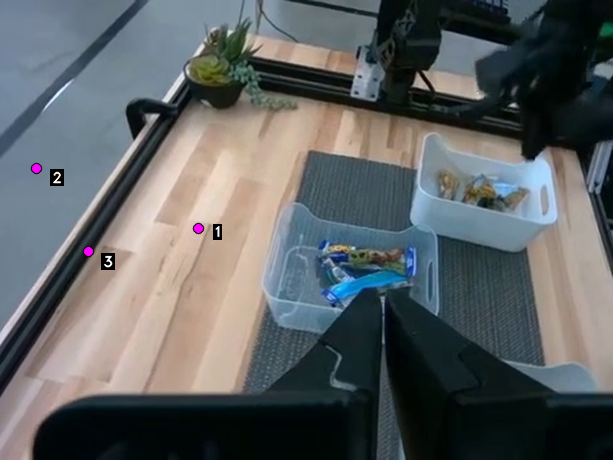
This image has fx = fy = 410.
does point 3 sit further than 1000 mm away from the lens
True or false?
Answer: false
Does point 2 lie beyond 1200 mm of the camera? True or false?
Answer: true
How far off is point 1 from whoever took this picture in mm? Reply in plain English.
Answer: That's 592 mm.
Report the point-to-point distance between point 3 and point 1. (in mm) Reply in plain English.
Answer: Somewhere around 138 mm.
